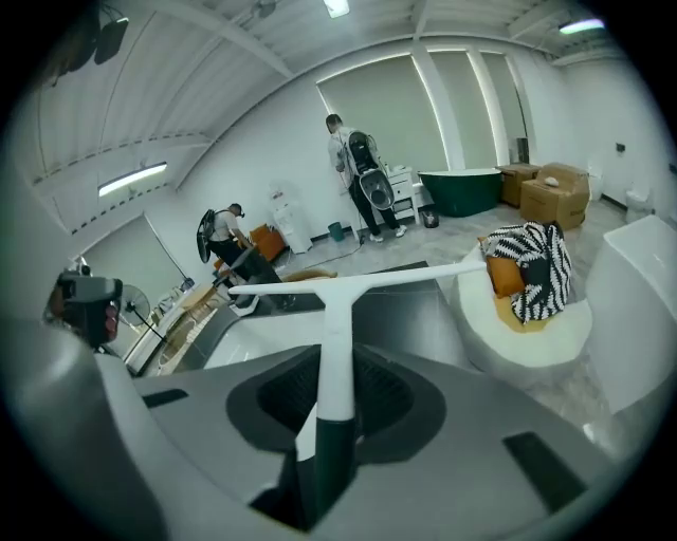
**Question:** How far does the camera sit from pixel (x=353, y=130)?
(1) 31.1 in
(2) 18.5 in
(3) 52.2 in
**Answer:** 3

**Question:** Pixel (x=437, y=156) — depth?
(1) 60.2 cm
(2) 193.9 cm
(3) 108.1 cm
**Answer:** 2

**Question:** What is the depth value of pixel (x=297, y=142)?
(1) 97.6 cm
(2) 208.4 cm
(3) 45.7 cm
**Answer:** 2

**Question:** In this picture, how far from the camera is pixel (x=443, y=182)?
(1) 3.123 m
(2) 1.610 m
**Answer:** 2

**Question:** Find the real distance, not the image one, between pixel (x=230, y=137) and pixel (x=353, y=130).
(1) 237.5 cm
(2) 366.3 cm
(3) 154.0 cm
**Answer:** 1

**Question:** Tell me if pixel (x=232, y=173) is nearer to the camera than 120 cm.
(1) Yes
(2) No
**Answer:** 2

